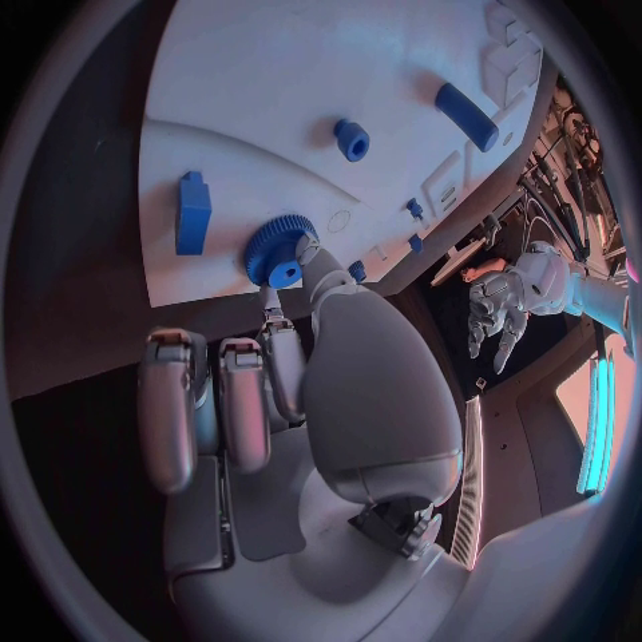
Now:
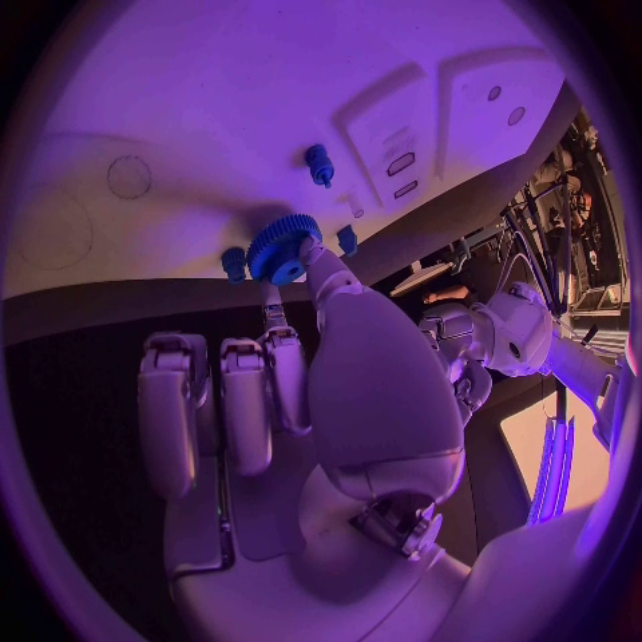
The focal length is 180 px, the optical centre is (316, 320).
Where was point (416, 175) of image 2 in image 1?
[455, 195]
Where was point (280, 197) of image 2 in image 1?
[390, 227]
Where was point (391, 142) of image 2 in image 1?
[444, 187]
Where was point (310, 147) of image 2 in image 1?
[410, 200]
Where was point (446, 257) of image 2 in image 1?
[478, 234]
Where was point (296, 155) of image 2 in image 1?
[403, 205]
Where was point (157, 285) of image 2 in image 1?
[299, 295]
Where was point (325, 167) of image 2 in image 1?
[419, 210]
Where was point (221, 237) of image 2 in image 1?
[355, 254]
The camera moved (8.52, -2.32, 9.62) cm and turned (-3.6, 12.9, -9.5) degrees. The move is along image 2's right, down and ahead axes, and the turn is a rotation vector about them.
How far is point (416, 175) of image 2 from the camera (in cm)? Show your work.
Match in image 1: (455, 195)
Lens distortion: too large to triangulate
Depth by eye: about 12.1 cm
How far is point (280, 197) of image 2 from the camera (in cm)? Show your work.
Match in image 1: (390, 227)
Lens distortion: too large to triangulate
Depth by eye: about 11.4 cm
